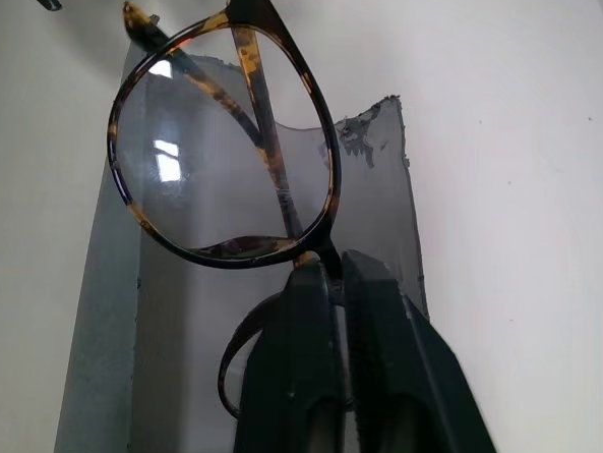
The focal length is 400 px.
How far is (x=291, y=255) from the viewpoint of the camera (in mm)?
104

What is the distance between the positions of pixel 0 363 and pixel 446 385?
122 mm

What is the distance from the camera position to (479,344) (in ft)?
0.625

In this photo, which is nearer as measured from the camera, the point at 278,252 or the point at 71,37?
the point at 278,252

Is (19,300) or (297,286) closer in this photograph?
(297,286)

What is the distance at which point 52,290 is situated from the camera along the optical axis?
12.4 cm

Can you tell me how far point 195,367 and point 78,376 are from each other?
0.036 m

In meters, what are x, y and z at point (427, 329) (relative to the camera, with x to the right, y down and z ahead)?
(0.022, 0.018, 0.070)

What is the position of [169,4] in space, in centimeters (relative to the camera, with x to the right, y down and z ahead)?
(-6.1, -10.2, 18.2)

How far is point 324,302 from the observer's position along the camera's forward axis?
0.074 m

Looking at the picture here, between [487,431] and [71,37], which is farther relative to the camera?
[71,37]

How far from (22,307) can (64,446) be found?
0.043 metres

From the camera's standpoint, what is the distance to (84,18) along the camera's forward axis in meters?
0.160

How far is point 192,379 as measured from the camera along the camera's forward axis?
0.133 meters

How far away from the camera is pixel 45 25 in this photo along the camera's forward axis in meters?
0.152

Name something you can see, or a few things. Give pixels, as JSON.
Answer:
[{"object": "glasses", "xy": [225, 159]}]

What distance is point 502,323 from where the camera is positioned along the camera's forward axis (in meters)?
0.202
